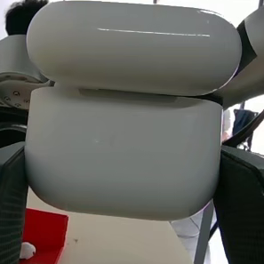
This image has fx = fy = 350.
Input: If I'm looking through this camera, how far away is the lid seen at (133, 45)? Use a full sentence.
Output: Looking through the camera, the lid seen at (133, 45) is about 78 millimeters away.
Input: The length of the lid seen at (133, 45) is what? Use a full sentence.
Output: The longest visible dimension of the lid seen at (133, 45) is 50 millimeters.
Input: To pick up the lid seen at (133, 45), how wide is it across? Use a full sentence.
Output: The real-world width of the lid seen at (133, 45) is close to 20 millimeters.
